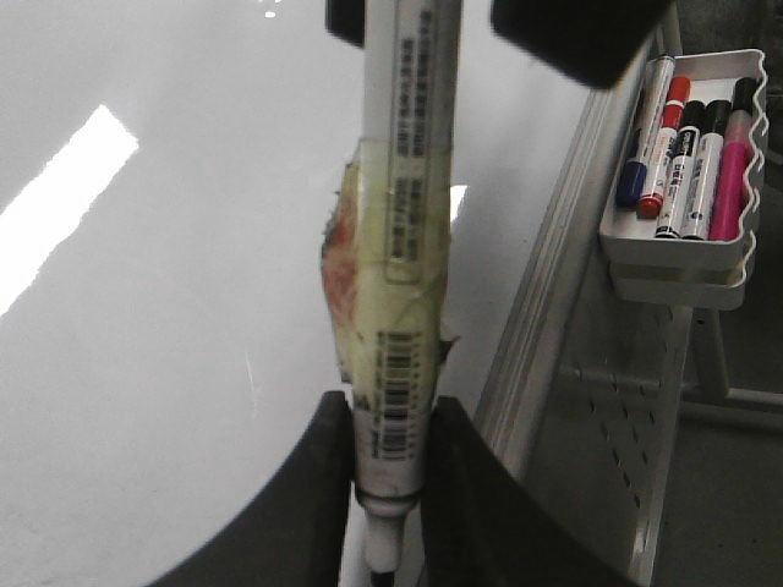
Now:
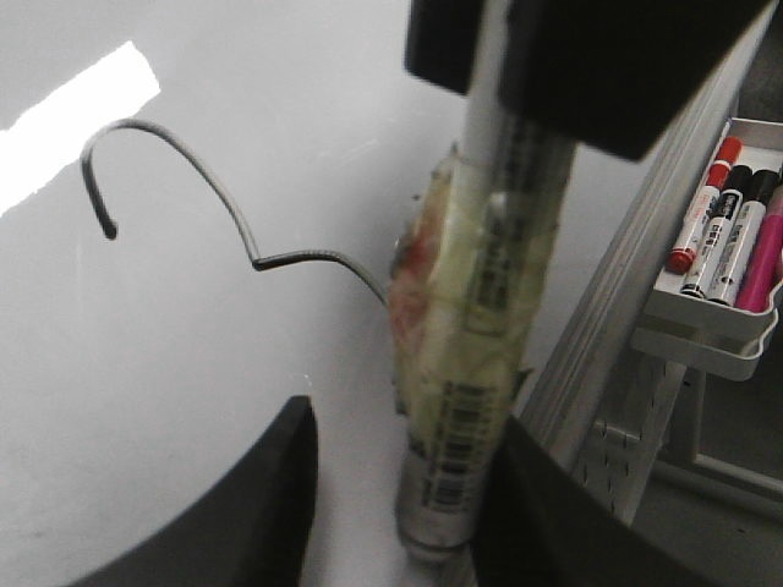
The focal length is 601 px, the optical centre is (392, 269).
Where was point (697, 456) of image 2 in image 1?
[730, 391]
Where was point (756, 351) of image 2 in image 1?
[741, 277]
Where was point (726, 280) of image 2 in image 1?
[695, 216]
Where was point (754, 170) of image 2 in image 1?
[706, 103]
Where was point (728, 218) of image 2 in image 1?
[688, 155]
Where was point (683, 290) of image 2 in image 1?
[657, 234]
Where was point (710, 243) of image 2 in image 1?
[675, 183]
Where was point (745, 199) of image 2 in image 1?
[702, 133]
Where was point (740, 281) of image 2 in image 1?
[710, 214]
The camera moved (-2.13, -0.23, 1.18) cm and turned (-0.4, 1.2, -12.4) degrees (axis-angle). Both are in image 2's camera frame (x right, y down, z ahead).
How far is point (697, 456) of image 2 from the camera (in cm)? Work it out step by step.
In image 1: (730, 391)
Lens distortion: small
Without the rotation = (730, 391) rotated by (0.4, -1.2, 12.4) degrees = (680, 453)
Shift in x = 680 - 697 = -17 px
Pixels from centre = 680 - 392 = 288 px
Depth = (focal length × move right - pixels from centre × move ahead) / shift = (601 × (-2.13) - 288 × 1.18) / (-17) = (-1280.13 - 339.84) / (-17) = -1619.97 / (-17) = 95.3 cm
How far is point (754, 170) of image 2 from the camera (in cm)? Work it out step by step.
In image 1: (706, 103)
Lens distortion: small
Without the rotation = (706, 103) rotated by (0.4, -1.2, 12.4) degrees = (719, 170)
Shift in x = 719 - 754 = -35 px
Pixels from centre = 719 - 392 = 327 px
Depth = (focal length × move right - pixels from centre × move ahead) / shift = (601 × (-2.13) - 327 × 1.18) / (-35) = (-1280.13 - 385.86) / (-35) = -1665.99 / (-35) = 47.6 cm
